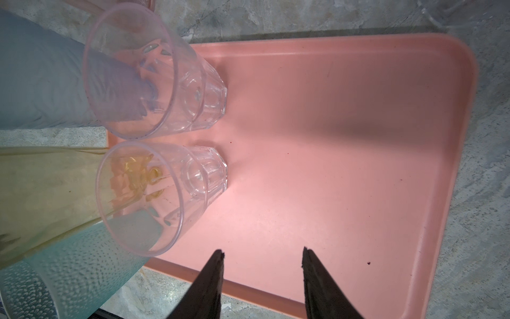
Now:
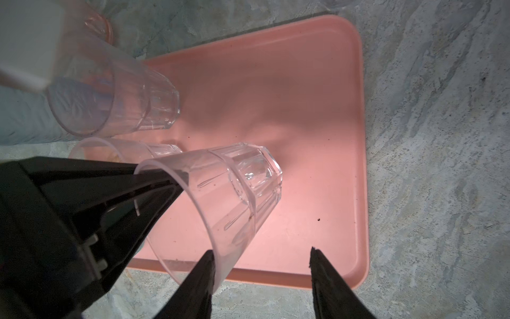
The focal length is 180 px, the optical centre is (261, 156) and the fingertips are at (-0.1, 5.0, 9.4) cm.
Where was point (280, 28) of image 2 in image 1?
[370, 38]
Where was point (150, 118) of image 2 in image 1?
[198, 120]
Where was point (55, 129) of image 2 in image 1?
[85, 115]
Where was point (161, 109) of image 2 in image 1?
[209, 110]
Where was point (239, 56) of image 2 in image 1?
[309, 61]
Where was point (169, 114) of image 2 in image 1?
[214, 114]
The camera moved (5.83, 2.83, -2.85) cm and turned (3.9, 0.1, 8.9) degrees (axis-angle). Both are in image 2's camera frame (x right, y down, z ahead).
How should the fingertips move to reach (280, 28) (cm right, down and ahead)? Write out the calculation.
Same point in image 1: (370, 38)
Lens distortion: small
With the camera's turn undone = (370, 38) rotated by (-3.9, -0.1, -8.9) degrees = (347, 40)
Shift in x = 347 - 280 = 67 px
Pixels from centre = 347 - 261 = 86 px
Depth = (focal length · move right - pixels from centre · move ahead) / shift = (180 · 5.83 - 86 · (-2.85)) / 67 = (1049.4 - (-245.1)) / 67 = 1294.5 / 67 = 19.3 cm
Right of the camera ≈ 2.0 cm
Down from the camera ≈ -12.9 cm
From the fingertips = (right, down, depth) - fingertips = (2.0, -12.9, 19.3) - (-0.1, 5.0, 9.4) = (2.1, -17.9, 9.9) cm
Between the fingers? no
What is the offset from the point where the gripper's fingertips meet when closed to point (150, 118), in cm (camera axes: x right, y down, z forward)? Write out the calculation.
Same point in image 1: (198, 120)
Lens distortion: small
With the camera's turn undone = (198, 120) rotated by (-3.9, -0.1, -8.9) degrees = (194, 143)
Shift in x = 194 - 150 = 44 px
Pixels from centre = 194 - 261 = -67 px
Depth = (focal length · move right - pixels from centre · move ahead) / shift = (180 · 5.83 - (-67) · (-2.85)) / 44 = (1049.4 - 190.95) / 44 = 858.45 / 44 = 19.5 cm
Right of the camera = (x - centre x) · depth / focal length = (150 - 261) · 19.5 / 180 = -12.0 cm
Down from the camera = (y - centre y) · depth / focal length = (118 - 156) · 19.5 / 180 = -4.1 cm
From the fingertips = (right, down, depth) - fingertips = (-12.0, -4.1, 19.5) - (-0.1, 5.0, 9.4) = (-11.9, -9.1, 10.1) cm
Between the fingers? no
